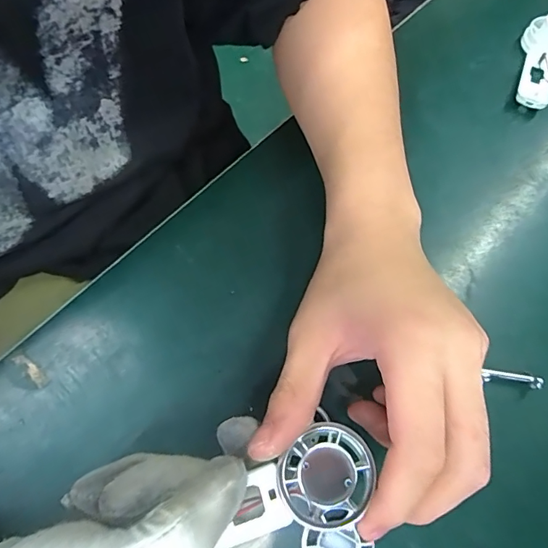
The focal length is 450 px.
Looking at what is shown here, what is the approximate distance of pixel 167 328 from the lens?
30.2cm

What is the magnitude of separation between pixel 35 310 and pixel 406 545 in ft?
1.116

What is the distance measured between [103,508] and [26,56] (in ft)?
0.849

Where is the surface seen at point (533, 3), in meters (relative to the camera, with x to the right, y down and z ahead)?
(0.251, -0.261, 0.419)

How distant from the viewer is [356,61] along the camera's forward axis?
0.281 meters

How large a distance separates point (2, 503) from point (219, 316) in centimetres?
15.9

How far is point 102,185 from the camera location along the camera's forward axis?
0.374 m

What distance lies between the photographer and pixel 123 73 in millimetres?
334

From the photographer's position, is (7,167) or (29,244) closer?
(7,167)

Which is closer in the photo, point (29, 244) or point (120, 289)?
point (120, 289)

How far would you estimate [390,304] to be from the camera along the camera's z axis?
186mm

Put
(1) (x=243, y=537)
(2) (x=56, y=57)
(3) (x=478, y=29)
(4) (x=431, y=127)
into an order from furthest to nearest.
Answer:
(3) (x=478, y=29) → (4) (x=431, y=127) → (2) (x=56, y=57) → (1) (x=243, y=537)

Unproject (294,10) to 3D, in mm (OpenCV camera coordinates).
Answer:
(15, -186, 314)

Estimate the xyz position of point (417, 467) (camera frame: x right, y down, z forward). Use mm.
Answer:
(51, 69, 159)

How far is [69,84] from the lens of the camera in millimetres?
320

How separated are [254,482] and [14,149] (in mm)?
281

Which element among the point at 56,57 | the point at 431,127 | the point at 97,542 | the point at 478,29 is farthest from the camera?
the point at 478,29

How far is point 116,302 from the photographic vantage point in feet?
1.005

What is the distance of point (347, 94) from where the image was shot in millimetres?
273

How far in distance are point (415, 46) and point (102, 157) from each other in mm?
280

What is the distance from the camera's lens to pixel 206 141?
43.6 cm

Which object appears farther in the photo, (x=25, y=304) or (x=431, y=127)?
(x=25, y=304)

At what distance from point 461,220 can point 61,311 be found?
294 mm
